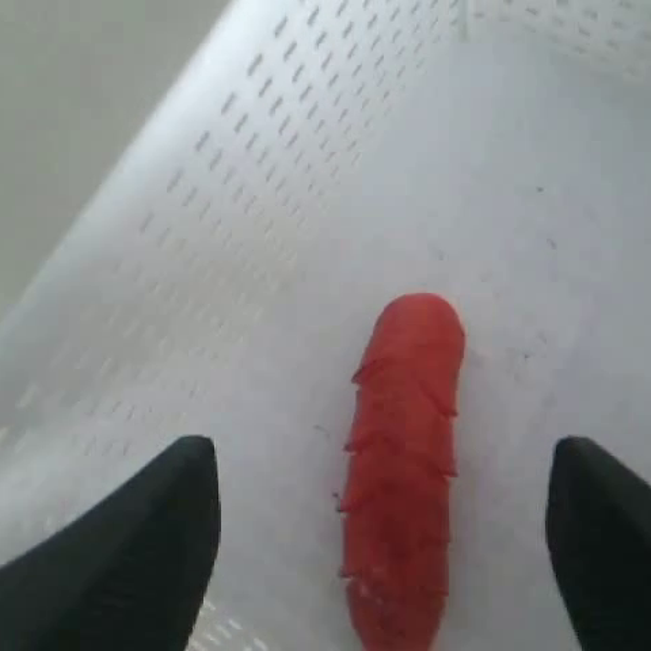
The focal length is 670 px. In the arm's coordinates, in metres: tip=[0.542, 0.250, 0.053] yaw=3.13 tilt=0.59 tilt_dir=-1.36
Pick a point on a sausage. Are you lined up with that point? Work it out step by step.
Sausage: pixel (404, 368)
Where the gripper would land: (412, 474)
Error right in the picture ~ -0.002 m
Error up in the picture ~ 0.027 m
Picture right, in the arm's axes = (cos(yaw), sin(yaw)) = (cos(3.13), sin(3.13)) = (-1.000, 0.012)
Picture up, in the arm's axes = (-sin(yaw), cos(yaw)) = (-0.012, -1.000)
Move = error right * picture right + error up * picture up = -0.002 * (-1.000, 0.012) + 0.027 * (-0.012, -1.000) = (0.002, -0.027) m
Target = tip + move = (0.542, 0.250) + (0.002, -0.027) = (0.544, 0.223) m
Length of the move = sqrt(0.002**2 + (-0.027)**2) = 0.027 m
Lined up (within 0.02 m)? 0.027 >= 0.02, so no
